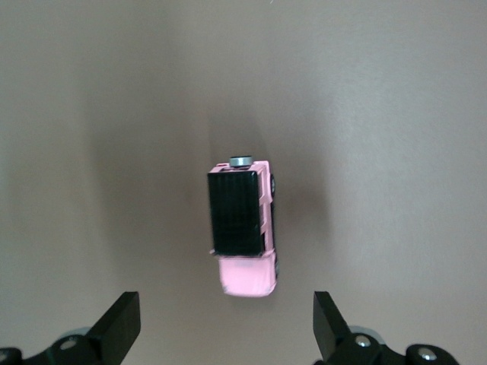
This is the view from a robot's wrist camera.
Is the fingertip distance to the pink jeep toy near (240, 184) shorter than 0.06 m? True or false?
=> false
